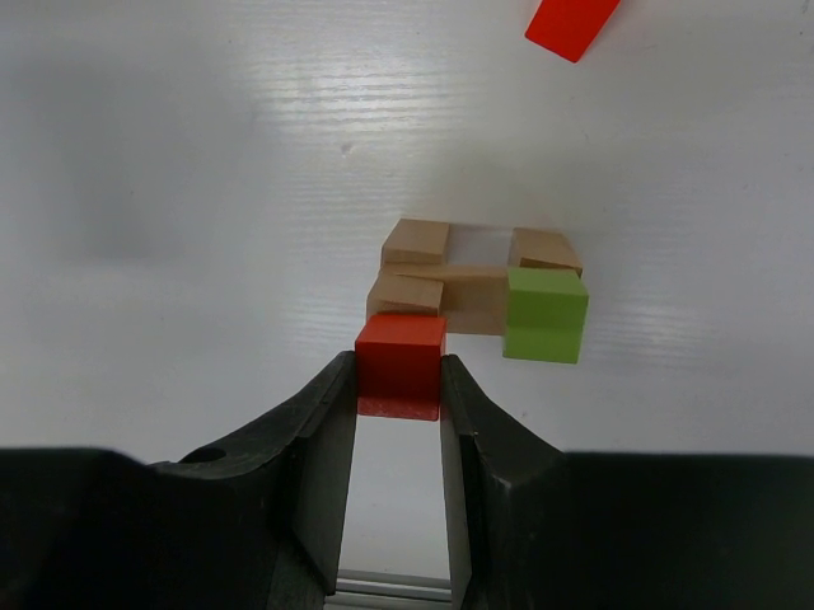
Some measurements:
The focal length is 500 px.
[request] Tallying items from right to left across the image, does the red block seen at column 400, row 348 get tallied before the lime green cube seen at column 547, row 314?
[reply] No
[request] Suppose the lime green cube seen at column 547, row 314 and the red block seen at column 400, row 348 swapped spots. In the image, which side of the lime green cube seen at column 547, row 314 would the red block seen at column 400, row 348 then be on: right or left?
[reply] Right
